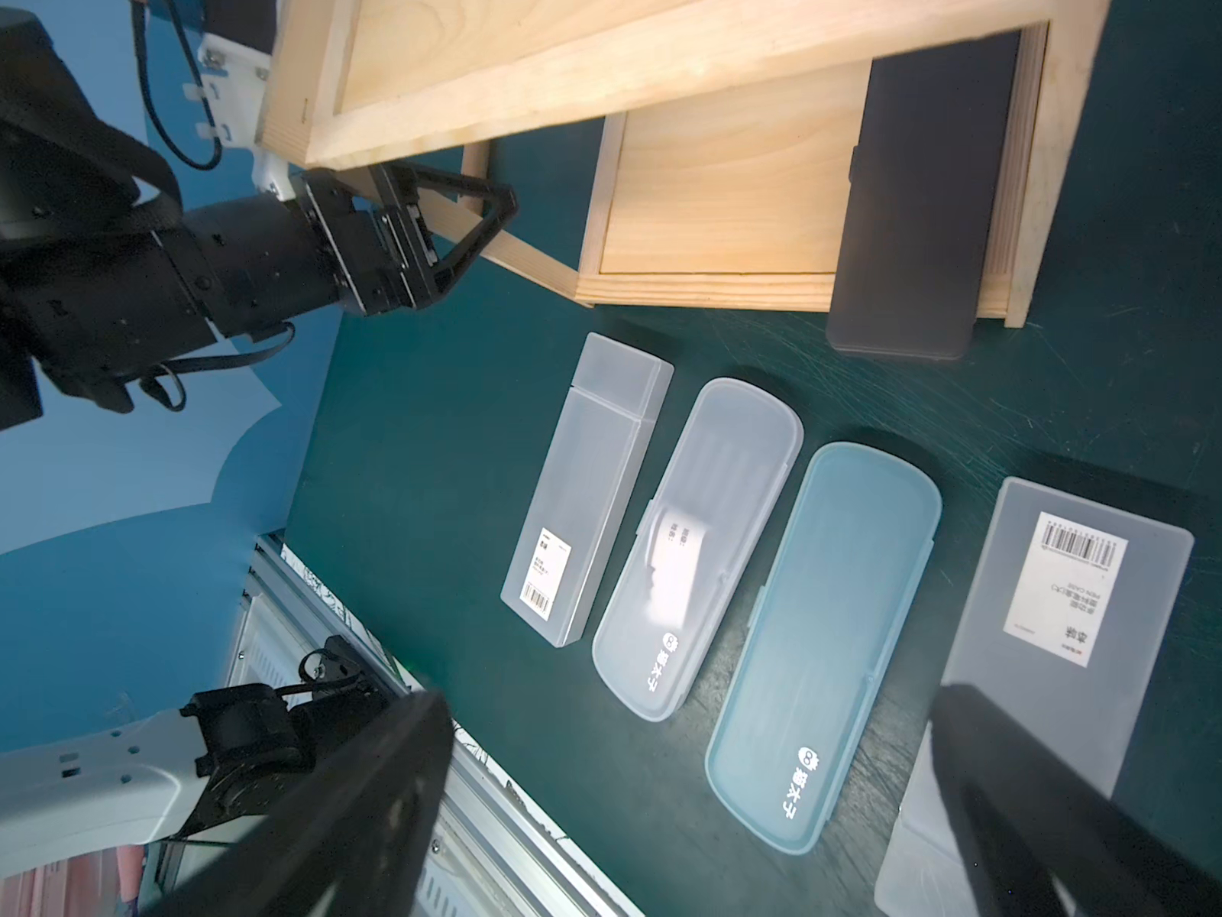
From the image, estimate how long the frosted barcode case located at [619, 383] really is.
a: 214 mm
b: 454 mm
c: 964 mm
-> a: 214 mm
